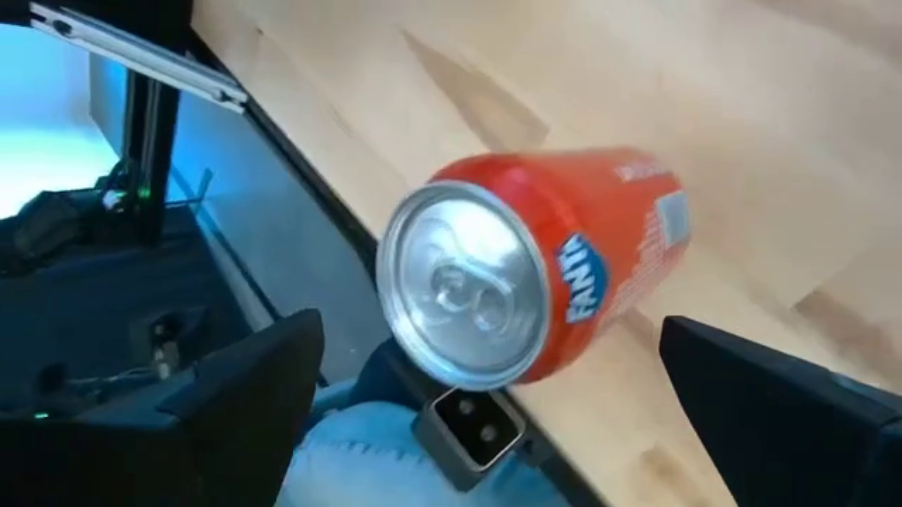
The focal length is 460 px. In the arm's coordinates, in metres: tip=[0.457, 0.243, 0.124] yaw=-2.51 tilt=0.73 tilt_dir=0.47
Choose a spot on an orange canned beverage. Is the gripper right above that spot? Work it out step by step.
Orange canned beverage: pixel (536, 261)
Spot straight below the gripper: (511, 327)
Gap right in the picture ≈ 0.007 m
Gap up in the picture ≈ 0.017 m
Picture right, in the arm's axes = (cos(yaw), sin(yaw)) = (cos(-2.51), sin(-2.51)) = (-0.807, -0.590)
Picture up, in the arm's axes = (-sin(yaw), cos(yaw)) = (0.590, -0.807)
Move = gap right × picture right + gap up × picture up = 0.007 × (-0.807, -0.590) + 0.017 × (0.590, -0.807) = (0.004, -0.018) m
Goal = tip + move = (0.457, 0.243) + (0.004, -0.018) = (0.461, 0.225) m
Length of the move = √(0.004² + (-0.018)²) = 0.018 m
Lined up (within 0.02 m)? 0.018 < 0.02, so yes
